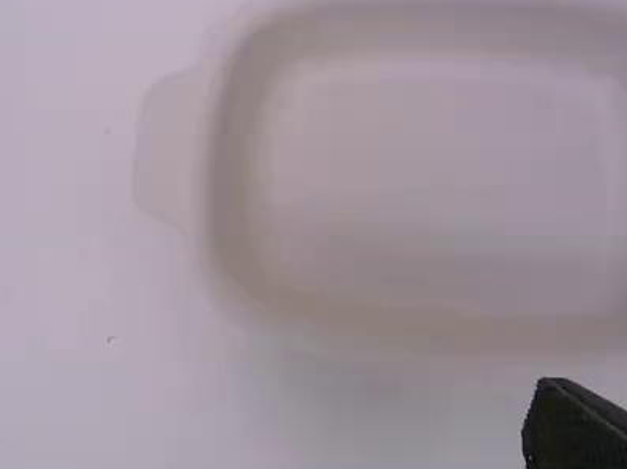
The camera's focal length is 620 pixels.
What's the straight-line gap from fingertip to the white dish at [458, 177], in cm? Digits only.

19.7

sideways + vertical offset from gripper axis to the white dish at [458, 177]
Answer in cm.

right 9.5, down 3.6

